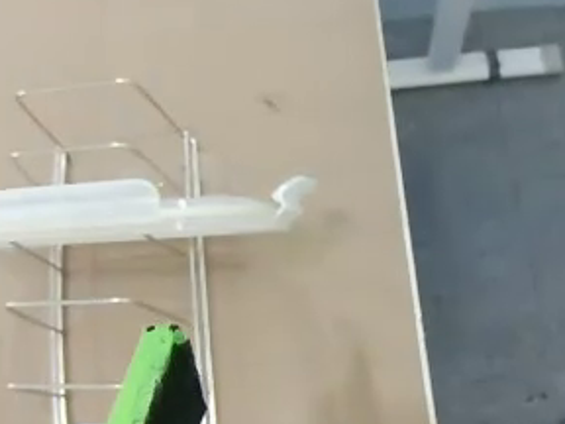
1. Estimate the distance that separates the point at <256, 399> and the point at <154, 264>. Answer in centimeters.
It's about 9.8 cm.
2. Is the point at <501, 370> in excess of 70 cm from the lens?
yes
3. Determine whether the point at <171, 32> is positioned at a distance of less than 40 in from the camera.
yes
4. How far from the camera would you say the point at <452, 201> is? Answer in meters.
I'd estimate 1.329 m.
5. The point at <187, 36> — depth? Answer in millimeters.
The point at <187, 36> sits about 457 mm away.
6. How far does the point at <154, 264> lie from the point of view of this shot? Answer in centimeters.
The camera is 41.8 cm from the point at <154, 264>.
